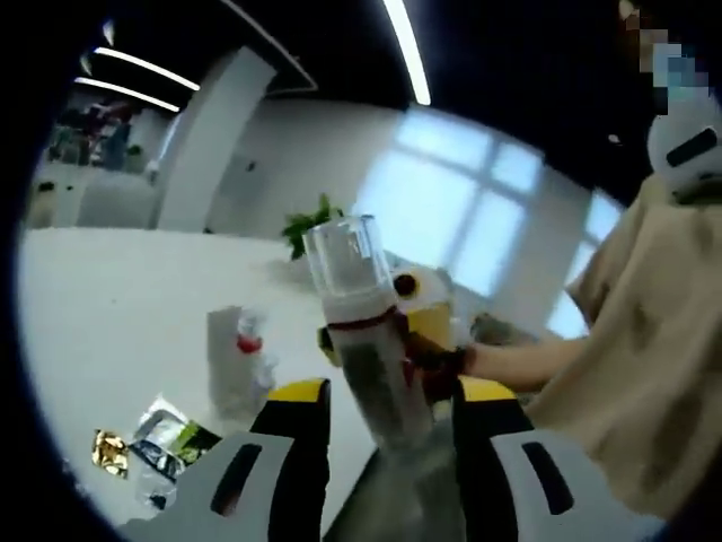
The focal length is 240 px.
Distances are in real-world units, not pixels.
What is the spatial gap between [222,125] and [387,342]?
2.983 metres

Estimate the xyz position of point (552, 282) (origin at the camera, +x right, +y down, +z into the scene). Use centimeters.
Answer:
(169.7, 4.9, 198.4)

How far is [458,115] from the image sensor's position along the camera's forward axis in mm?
2070

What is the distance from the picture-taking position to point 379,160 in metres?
2.286

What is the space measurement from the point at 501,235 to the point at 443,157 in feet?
3.160

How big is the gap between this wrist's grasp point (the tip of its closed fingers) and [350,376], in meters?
0.030

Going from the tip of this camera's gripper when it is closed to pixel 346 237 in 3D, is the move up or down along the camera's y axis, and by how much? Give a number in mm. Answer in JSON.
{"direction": "up", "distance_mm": 66}

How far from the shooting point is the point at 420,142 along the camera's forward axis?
2.189 meters

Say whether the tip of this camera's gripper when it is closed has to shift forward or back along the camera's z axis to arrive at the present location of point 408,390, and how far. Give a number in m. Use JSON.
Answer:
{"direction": "back", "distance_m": 0.026}

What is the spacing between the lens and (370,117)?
227.3 centimetres

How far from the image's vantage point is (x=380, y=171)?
7.517ft

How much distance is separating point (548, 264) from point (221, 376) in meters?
2.562

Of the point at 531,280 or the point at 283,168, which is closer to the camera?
the point at 531,280

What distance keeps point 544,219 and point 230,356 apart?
2583 millimetres

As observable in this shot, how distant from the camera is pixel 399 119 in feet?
7.253

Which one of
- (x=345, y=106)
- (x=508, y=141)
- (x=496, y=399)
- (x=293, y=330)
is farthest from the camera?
(x=345, y=106)

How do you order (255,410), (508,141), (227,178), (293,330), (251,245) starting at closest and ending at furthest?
(255,410) < (293,330) < (251,245) < (508,141) < (227,178)

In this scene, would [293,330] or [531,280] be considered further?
[531,280]

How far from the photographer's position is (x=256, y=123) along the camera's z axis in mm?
2562

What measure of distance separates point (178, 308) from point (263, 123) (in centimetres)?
331.6

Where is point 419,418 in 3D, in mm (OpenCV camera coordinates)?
(17, 69, 102)

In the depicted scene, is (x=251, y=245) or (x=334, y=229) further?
(x=251, y=245)

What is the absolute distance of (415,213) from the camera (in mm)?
2252

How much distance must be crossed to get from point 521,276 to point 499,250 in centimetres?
34.6

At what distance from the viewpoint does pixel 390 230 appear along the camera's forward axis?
231.7cm

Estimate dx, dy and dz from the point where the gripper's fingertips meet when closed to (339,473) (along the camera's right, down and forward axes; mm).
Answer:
(-64, 241, 140)

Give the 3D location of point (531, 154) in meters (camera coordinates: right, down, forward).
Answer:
(1.568, -1.309, 1.930)
